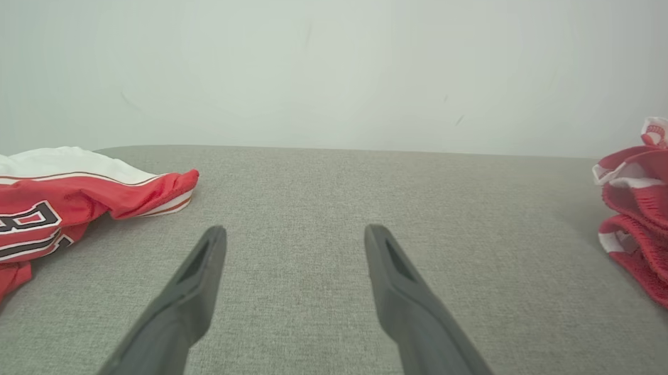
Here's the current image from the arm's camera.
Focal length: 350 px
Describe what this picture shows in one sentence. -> Two gray gripper fingers reach over a gray fabric-like surface, with red and white cloth items at the left and right edges and a pale wall behind.
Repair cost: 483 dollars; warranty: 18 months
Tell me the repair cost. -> 483 dollars
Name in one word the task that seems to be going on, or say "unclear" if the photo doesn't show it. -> Unclear
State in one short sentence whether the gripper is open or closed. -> The gripper is open.
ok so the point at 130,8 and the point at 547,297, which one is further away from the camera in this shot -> the point at 130,8
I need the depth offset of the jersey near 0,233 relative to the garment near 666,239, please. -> approximately -3.6 cm
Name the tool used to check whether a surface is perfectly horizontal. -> A spirit level
